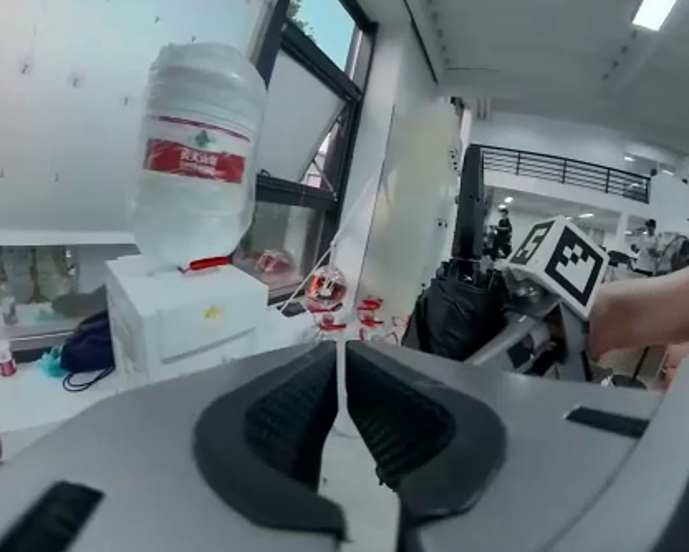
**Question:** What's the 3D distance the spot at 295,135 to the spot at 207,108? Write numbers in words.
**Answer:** one hundred fifteen centimetres

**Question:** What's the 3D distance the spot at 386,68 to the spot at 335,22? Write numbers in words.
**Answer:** fifty-one centimetres

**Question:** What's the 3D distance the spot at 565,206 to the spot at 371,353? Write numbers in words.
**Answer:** four hundred eighty-nine centimetres

